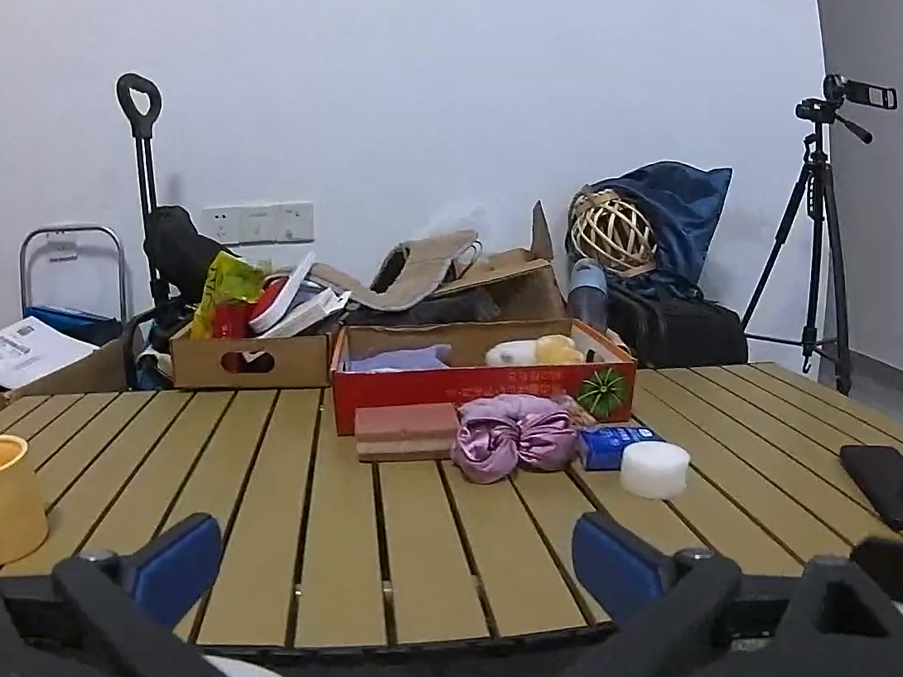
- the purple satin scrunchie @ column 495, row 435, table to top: 4.9cm.
